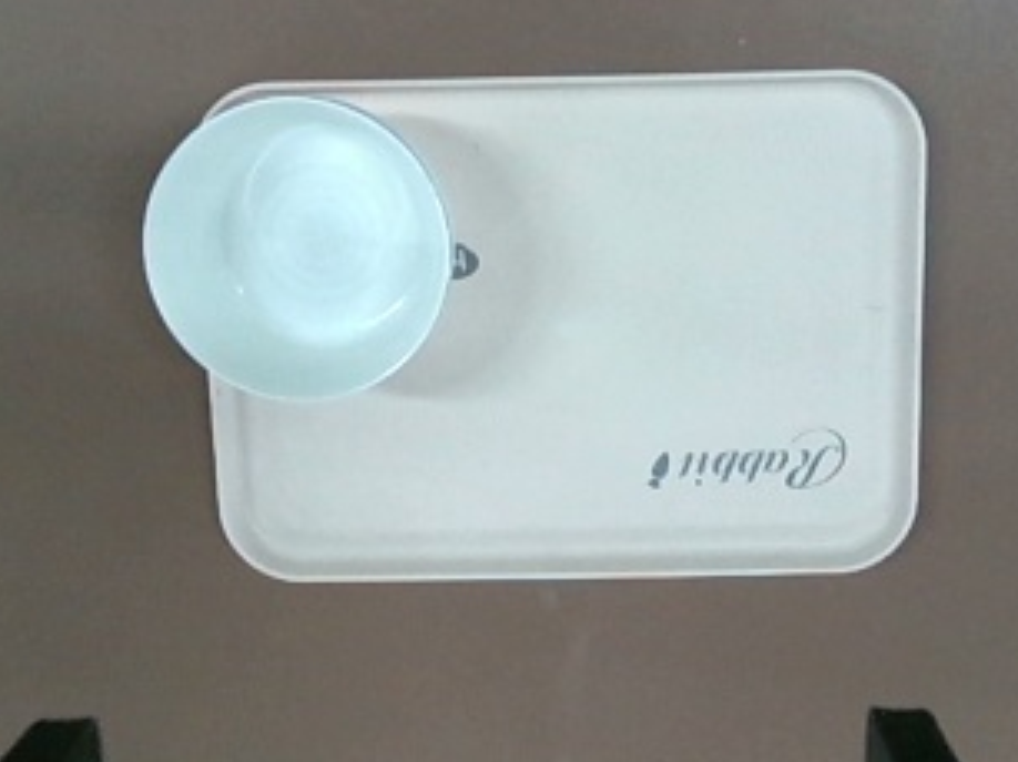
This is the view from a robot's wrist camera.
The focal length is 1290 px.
true width of the white bowl located at x=301, y=227 = 4.7 inches
viewer distance to the white bowl located at x=301, y=227 = 21.1 inches
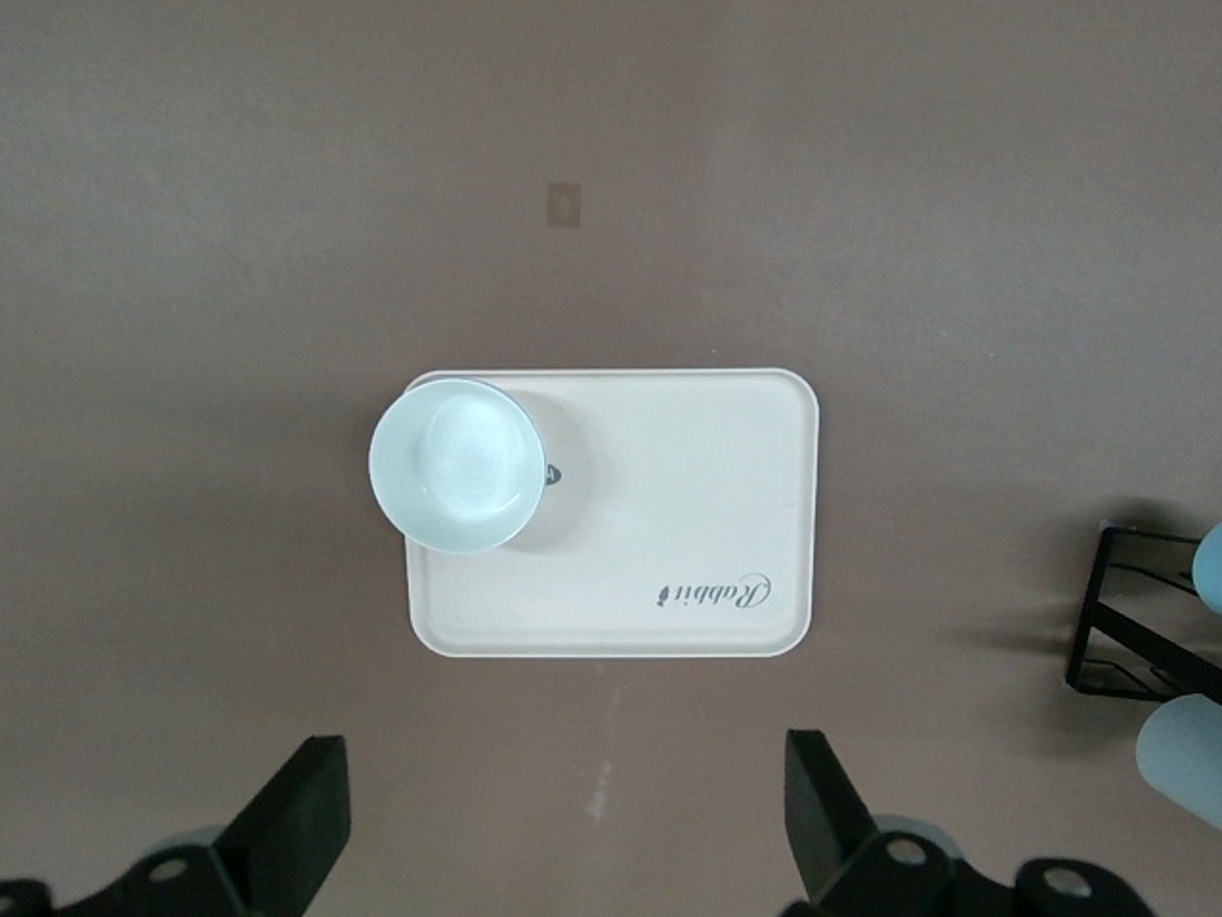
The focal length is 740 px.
true width of the light blue cup located at x=455, y=449 = 4.7 inches
viewer distance to the light blue cup located at x=455, y=449 = 21.0 inches
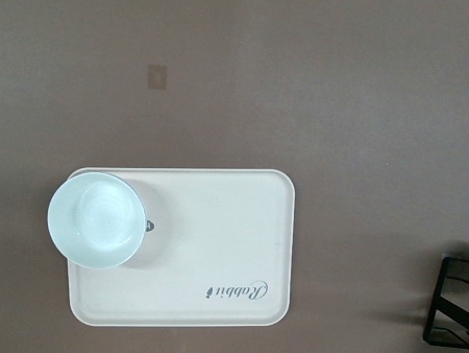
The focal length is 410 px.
viewer distance to the white bowl = 20.9 inches
